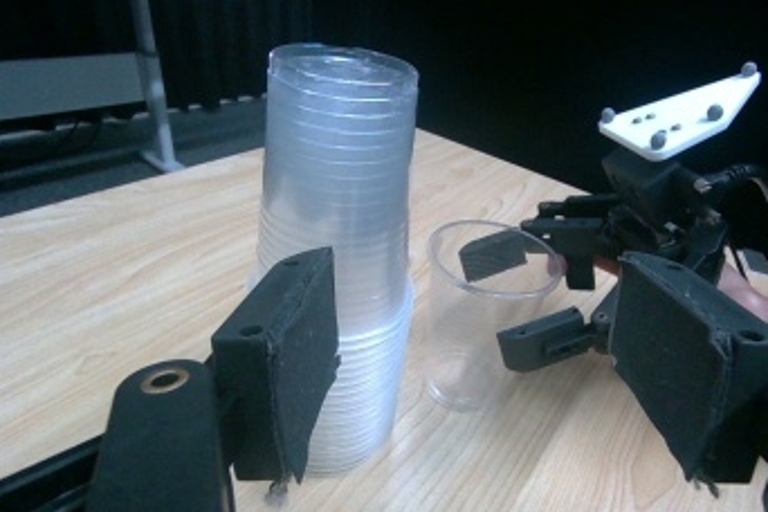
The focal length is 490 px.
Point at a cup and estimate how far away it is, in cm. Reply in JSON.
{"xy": [495, 266], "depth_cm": 28.8}
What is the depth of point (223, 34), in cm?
220.1
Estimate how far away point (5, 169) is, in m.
1.583
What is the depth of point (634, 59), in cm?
79.7
